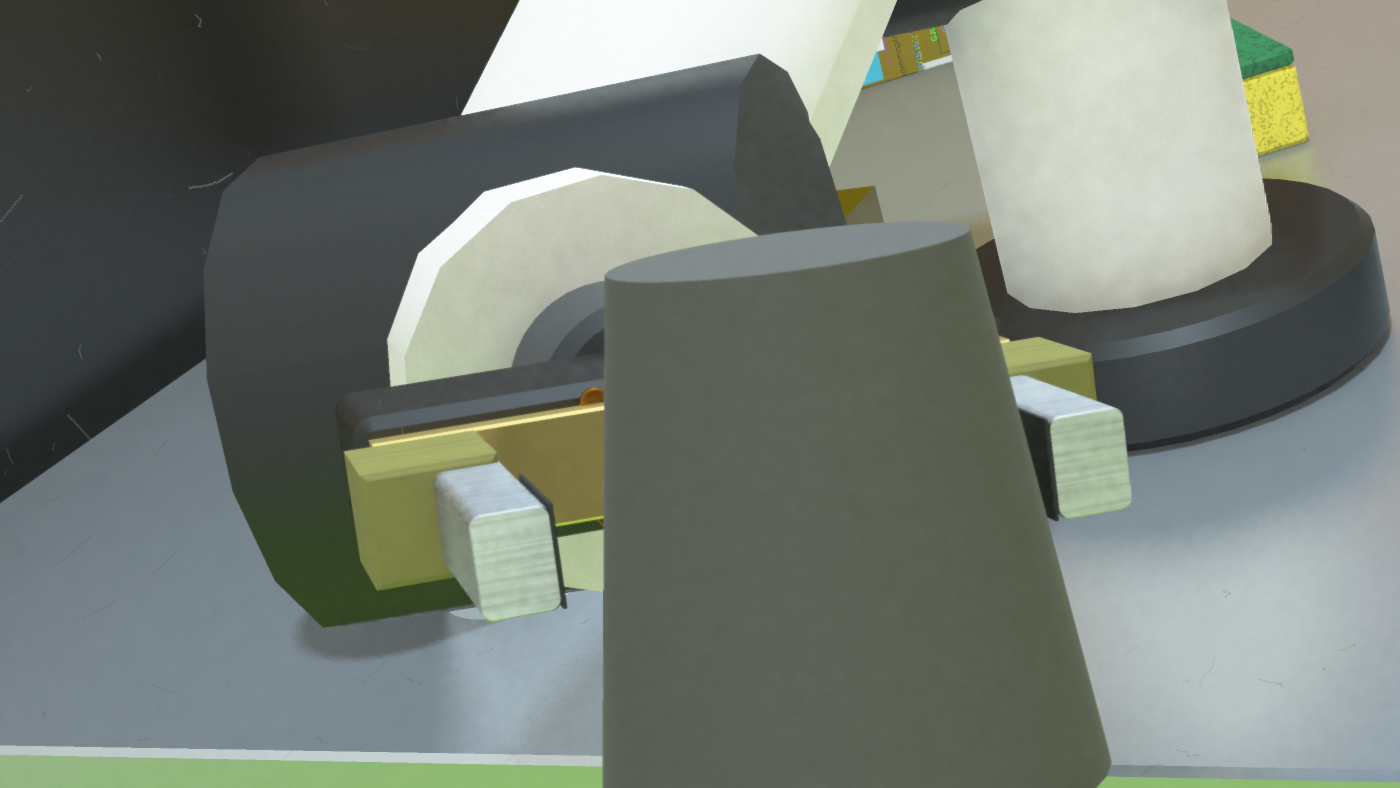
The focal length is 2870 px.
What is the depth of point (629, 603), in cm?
39.7
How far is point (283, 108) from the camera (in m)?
1.267
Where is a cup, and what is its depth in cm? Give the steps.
Pixel: (828, 527)
Endpoints: (604, 504), (1043, 504)
Apparent size = 1043 − 604 = 439 px
Actual size ≈ 6.1 cm
Depth = focal length × actual size / apparent size = 2870 × 6.1 / 439 = 39.9 cm
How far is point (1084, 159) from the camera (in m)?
0.837
